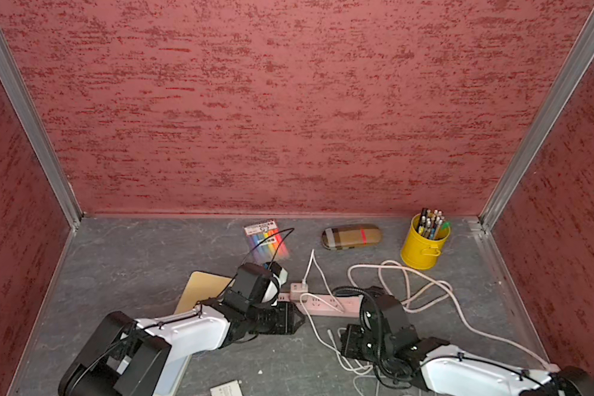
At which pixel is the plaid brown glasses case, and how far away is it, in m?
(333, 238), 1.144 m
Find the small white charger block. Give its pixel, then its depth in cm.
(227, 395), 88.2 cm
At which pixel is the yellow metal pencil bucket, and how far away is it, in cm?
(419, 251), 107.0 cm
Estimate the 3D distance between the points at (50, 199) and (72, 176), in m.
0.084
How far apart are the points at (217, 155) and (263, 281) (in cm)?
46.1
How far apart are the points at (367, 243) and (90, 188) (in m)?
0.772
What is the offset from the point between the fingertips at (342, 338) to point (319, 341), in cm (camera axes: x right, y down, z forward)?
-4.1, 1.6, 5.0
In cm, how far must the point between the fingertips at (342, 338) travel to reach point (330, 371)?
7.8
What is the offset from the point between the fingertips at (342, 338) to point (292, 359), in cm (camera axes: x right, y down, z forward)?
-10.6, 5.1, 2.6
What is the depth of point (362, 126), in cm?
102.9
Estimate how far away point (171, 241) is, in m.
1.182
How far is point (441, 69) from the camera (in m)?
0.931
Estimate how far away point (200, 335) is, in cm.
63.2
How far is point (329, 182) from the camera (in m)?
1.167
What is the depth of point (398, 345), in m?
0.718
